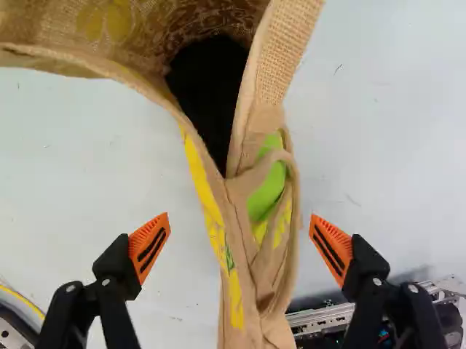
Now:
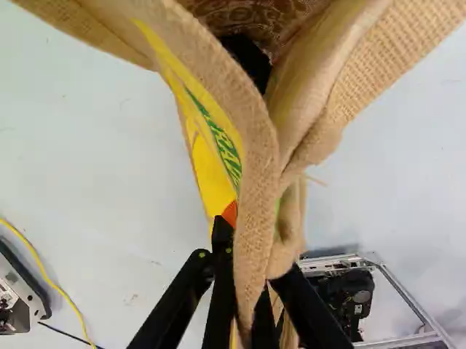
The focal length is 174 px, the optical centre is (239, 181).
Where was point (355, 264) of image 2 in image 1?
[434, 296]
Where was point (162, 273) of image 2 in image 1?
[187, 328]
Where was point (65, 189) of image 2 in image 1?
[64, 248]
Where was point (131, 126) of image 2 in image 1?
[126, 167]
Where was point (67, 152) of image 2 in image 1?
[59, 206]
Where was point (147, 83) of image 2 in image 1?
[137, 113]
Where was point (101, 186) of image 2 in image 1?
[102, 240]
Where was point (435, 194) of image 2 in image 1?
out of view
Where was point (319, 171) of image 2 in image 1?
[368, 185]
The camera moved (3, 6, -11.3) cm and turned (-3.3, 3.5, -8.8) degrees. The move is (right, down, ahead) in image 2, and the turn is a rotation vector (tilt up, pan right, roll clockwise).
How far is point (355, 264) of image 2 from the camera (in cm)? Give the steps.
In image 1: (434, 296)
Lens distortion: too large to triangulate
Depth ~ 57.3 cm
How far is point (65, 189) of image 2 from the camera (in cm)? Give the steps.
In image 1: (64, 248)
Lens distortion: too large to triangulate
Depth ~ 60.0 cm
